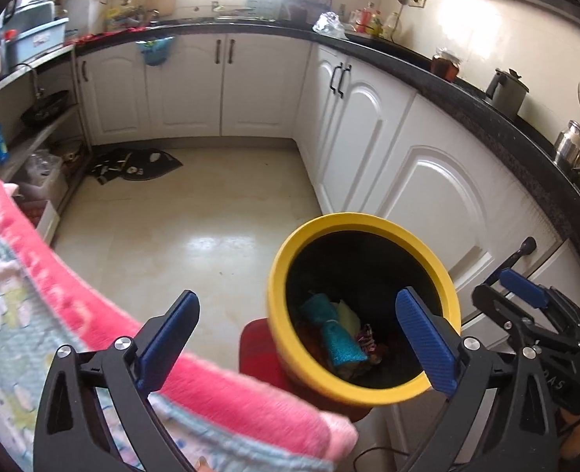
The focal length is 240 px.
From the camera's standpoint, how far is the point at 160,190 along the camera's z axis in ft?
3.414

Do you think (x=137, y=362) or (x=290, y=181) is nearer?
(x=137, y=362)

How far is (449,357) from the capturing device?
0.198 feet

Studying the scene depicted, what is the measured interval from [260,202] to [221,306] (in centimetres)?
53.1

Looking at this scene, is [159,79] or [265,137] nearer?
[159,79]

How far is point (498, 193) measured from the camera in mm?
243

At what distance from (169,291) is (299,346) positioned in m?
0.676

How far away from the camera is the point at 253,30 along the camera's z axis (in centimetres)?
80.6

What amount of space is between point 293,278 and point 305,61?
3.684 ft

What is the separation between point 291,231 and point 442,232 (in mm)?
703

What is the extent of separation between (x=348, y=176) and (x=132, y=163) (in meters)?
1.144

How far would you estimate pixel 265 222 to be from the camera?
3.364 ft

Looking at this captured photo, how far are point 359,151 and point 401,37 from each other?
1063 millimetres

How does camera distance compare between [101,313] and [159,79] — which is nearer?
[101,313]

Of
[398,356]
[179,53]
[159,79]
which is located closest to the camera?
[398,356]

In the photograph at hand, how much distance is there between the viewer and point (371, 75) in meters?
0.529

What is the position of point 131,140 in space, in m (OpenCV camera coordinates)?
(-0.928, -0.545, 1.105)

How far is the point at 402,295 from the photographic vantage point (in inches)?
4.06

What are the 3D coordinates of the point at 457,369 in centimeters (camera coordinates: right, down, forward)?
(5.5, 4.5, 5.6)

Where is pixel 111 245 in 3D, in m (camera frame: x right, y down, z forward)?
(-0.733, 0.045, 0.797)

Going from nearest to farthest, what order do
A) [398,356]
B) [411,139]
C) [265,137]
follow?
[398,356] < [411,139] < [265,137]

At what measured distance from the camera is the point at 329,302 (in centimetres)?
43.4

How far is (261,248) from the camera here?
938 mm
